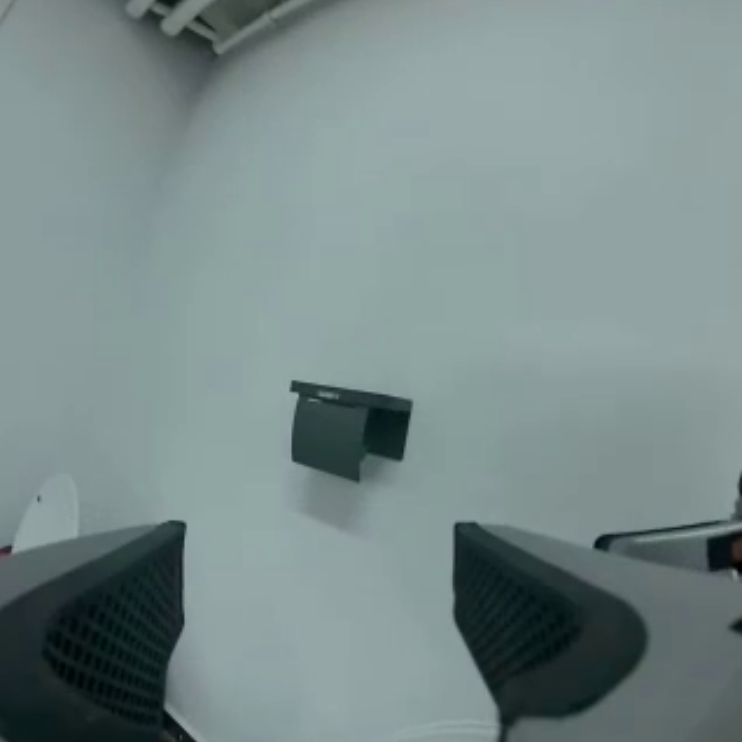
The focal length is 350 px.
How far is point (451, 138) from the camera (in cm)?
62.6
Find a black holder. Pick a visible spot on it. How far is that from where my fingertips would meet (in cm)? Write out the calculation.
Where the fingertips would meet: at (347, 517), depth ≈ 11.0 cm
Black holder: at (348, 428), depth ≈ 50.1 cm
Forward = object depth - fingertip depth = 50.1 - 11.0 = 39.1 cm
Right of the fingertips ≈ 2.9 cm
Down from the fingertips ≈ 5.2 cm
Distance = √(forward² + right² + down²) = √(39.1² + 2.9² + 5.2²) = 39.6 cm
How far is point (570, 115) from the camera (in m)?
0.492
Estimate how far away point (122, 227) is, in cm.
123.0
